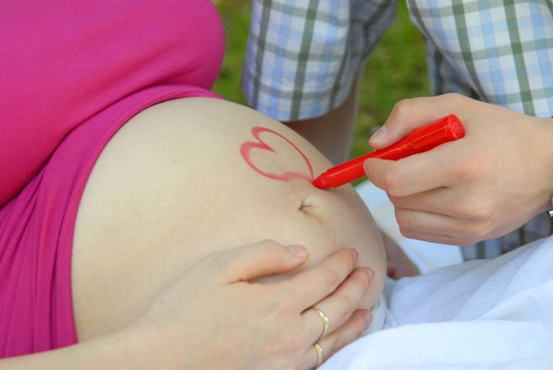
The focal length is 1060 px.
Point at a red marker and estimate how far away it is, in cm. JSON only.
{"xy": [395, 151], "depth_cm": 80.5}
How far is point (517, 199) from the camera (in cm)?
82.1
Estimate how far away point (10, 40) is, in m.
0.845
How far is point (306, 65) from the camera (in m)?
1.055
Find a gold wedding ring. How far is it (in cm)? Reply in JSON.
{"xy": [324, 321], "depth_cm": 76.4}
